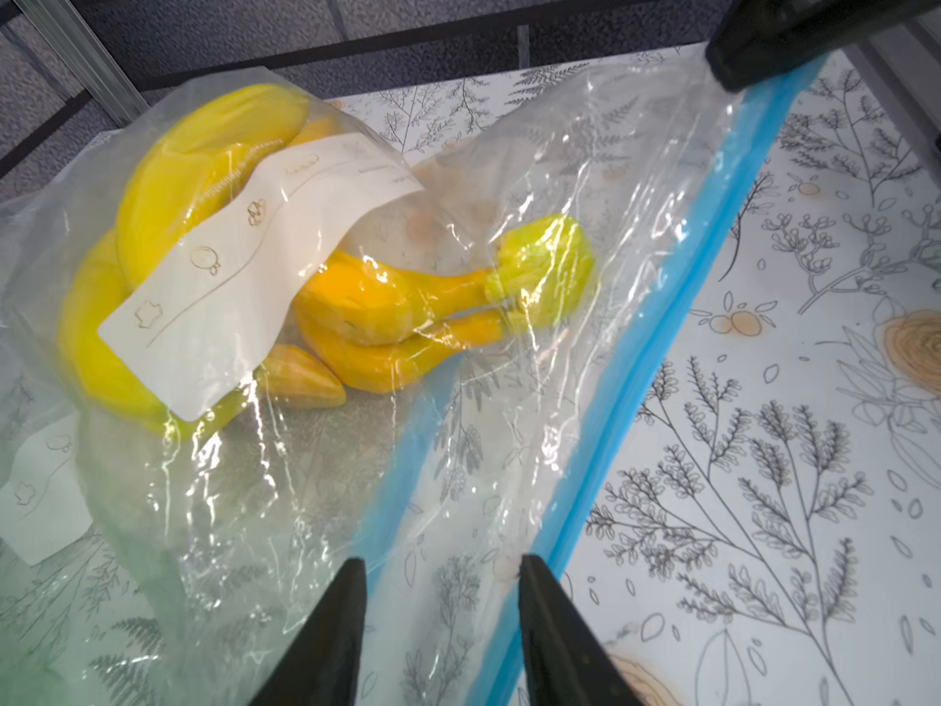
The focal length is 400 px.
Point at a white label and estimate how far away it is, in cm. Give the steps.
Position in the image: (193, 329)
Opposite edges: (144, 384), (372, 142)
Size in the image = √((372 - 144)² + (384 - 142)²) = 332 px
True size ≈ 13.0 cm
Depth = focal length × true size / size in the image = 400 × 13.0 / 332 = 15.7 cm
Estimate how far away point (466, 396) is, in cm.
18.7
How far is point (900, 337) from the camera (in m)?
0.160
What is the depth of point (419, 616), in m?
0.145
